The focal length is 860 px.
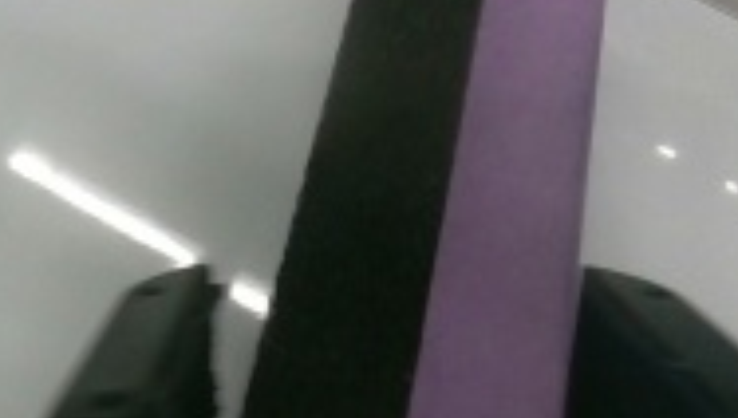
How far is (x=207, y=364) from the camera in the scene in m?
0.086

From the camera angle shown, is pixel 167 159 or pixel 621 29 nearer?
pixel 167 159

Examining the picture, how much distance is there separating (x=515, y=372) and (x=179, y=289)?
3.5 cm

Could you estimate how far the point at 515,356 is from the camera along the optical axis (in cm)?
8.1

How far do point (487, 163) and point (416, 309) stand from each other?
0.68 inches

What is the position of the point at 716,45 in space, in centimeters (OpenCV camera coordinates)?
(6.6, -3.1, 17.4)

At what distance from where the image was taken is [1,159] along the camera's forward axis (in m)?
0.133

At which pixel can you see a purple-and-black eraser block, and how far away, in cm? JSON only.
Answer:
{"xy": [436, 309], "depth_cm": 8.3}

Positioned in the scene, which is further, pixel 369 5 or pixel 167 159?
pixel 167 159

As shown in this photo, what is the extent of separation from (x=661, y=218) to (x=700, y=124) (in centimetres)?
2.3

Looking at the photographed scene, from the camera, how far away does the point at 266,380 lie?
3.17 inches

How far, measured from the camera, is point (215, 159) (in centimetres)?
14.1

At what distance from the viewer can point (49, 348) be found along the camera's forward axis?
0.396 feet

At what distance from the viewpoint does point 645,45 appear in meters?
0.171

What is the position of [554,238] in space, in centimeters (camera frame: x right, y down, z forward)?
(1.8, 0.3, 8.6)

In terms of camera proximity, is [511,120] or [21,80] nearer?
[511,120]

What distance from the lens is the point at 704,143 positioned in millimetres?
163

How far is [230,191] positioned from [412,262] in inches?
2.39
